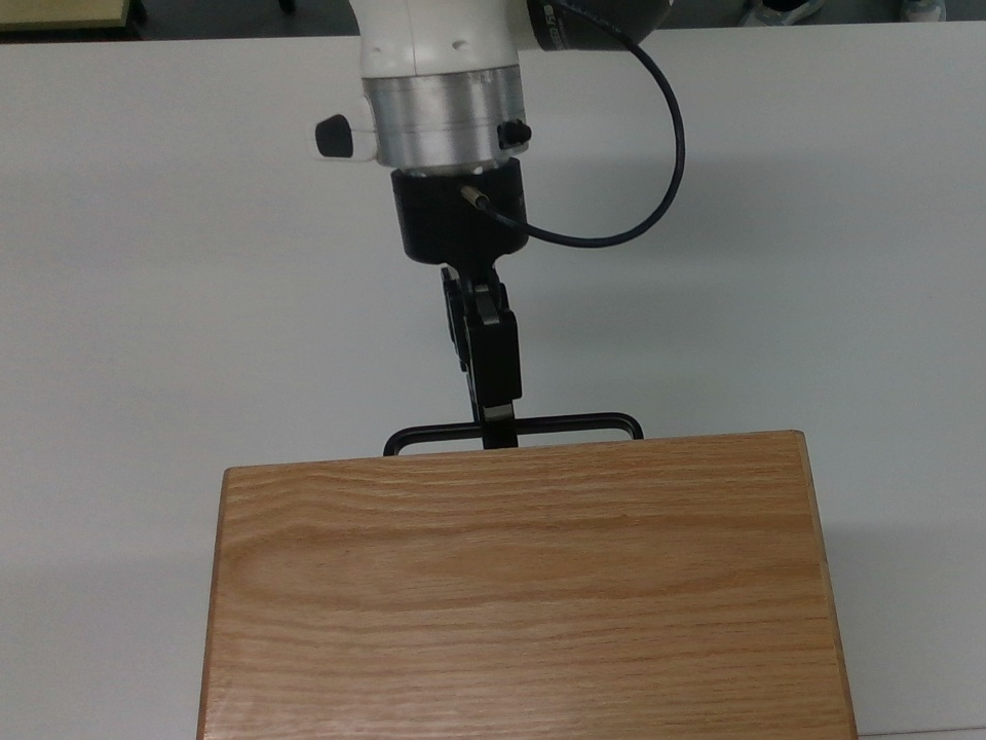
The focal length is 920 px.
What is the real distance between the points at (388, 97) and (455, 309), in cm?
12.6
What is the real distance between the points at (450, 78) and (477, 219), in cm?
7.7
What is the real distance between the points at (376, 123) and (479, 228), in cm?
7.9
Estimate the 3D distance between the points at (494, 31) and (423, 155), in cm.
7.7
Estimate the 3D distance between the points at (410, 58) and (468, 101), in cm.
3.6
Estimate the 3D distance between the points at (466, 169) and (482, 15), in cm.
8.0
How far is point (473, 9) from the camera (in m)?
0.48
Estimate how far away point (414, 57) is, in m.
0.47
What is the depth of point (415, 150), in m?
0.49
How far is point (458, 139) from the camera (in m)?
0.49
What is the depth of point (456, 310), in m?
0.55
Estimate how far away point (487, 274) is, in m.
0.53
